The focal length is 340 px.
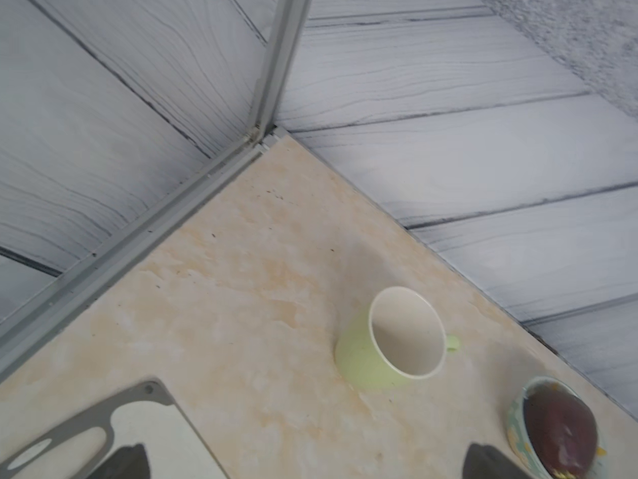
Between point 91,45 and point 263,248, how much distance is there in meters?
0.24

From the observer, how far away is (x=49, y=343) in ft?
0.91

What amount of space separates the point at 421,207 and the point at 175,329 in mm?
373

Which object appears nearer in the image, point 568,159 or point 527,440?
point 527,440

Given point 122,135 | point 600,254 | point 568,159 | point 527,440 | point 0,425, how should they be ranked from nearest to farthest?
point 0,425 < point 122,135 < point 527,440 < point 568,159 < point 600,254

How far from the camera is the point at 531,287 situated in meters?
0.51

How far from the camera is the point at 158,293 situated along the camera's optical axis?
336 millimetres

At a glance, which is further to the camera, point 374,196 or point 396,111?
point 374,196

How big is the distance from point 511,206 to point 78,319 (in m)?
0.51

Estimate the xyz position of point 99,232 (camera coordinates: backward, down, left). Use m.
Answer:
(-0.366, -0.006, 0.249)

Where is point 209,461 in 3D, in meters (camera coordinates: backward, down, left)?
(-0.283, 0.182, 0.097)

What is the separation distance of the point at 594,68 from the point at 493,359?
1.079ft

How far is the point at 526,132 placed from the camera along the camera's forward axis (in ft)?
1.36

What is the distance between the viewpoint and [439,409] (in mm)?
400

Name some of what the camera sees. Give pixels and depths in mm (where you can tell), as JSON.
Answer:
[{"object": "green mug", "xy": [392, 346]}, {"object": "dark fruit", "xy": [556, 435], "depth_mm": 372}]

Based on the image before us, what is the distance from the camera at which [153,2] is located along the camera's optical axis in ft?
0.92

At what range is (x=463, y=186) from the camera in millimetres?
475

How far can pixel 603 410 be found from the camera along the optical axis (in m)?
0.51
